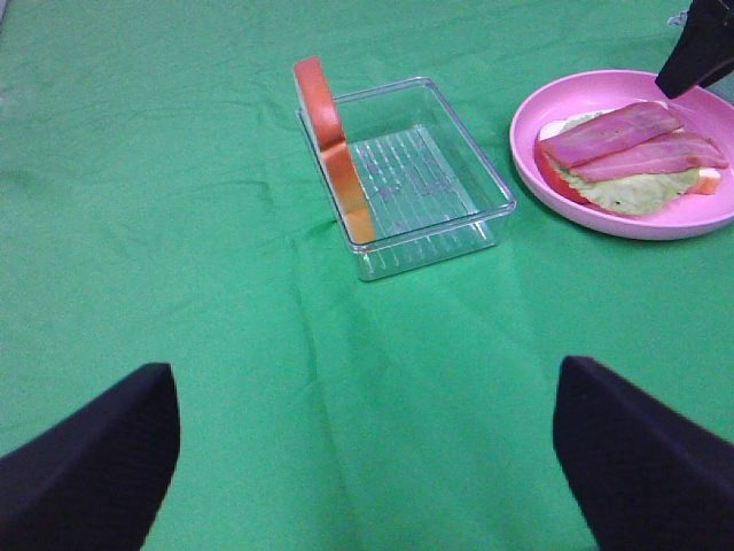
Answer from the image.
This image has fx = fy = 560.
the plate at <692, 215> left-right relation to gripper = Right.
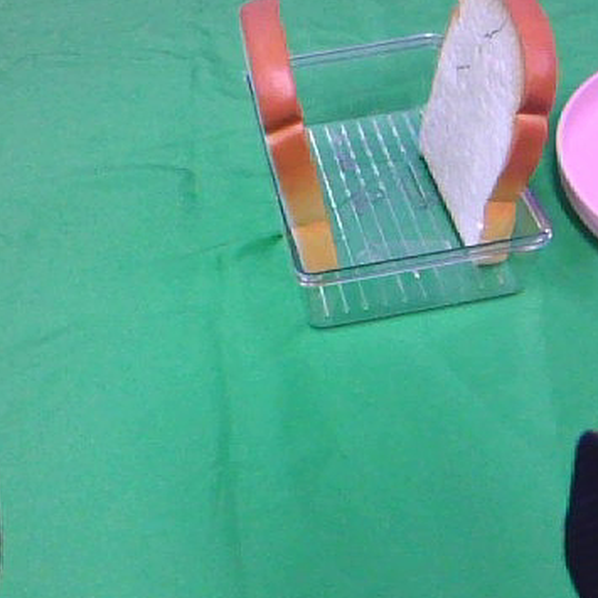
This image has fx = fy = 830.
the bread slice at <494, 81> left-right relation to gripper = Right.
